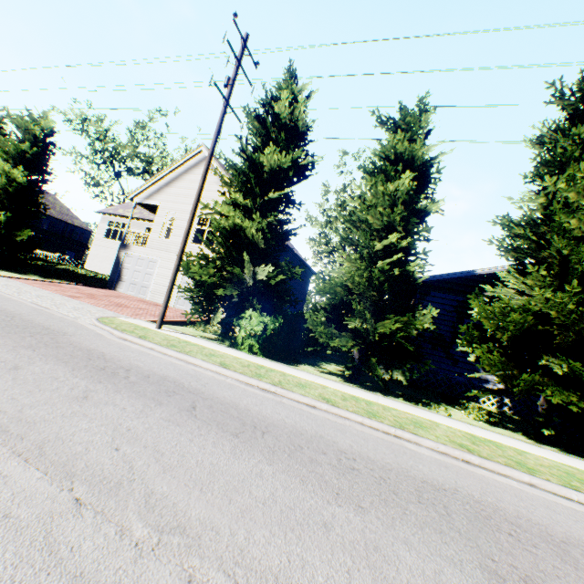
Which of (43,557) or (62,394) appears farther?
(62,394)

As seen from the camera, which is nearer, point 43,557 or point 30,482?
point 43,557

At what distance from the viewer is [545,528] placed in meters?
3.33

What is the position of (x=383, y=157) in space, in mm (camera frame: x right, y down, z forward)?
(3457, -5074, 11008)

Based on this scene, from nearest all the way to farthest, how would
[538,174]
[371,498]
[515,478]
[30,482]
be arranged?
[30,482], [371,498], [515,478], [538,174]

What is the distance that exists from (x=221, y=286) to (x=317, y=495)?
352 inches

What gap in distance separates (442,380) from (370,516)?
1174cm

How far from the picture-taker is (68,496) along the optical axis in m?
2.01

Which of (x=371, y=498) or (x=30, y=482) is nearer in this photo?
(x=30, y=482)

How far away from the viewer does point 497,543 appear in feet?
9.14

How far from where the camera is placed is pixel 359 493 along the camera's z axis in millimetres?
3039

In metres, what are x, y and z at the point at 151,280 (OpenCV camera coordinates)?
(-9.62, -0.78, 20.06)

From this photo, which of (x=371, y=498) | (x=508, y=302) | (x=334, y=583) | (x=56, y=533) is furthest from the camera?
(x=508, y=302)

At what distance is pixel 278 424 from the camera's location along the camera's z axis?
4.42 meters

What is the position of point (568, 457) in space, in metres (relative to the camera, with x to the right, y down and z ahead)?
(6.50, 3.89, 6.86)

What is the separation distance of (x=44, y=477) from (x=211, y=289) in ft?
29.9

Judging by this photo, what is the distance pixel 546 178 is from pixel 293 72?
35.3ft

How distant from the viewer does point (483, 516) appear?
3227mm

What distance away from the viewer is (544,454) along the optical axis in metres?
6.49

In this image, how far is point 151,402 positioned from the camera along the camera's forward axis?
3.98 m

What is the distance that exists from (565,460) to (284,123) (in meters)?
13.8

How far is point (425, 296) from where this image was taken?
13.4m

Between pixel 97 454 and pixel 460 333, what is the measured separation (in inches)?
536
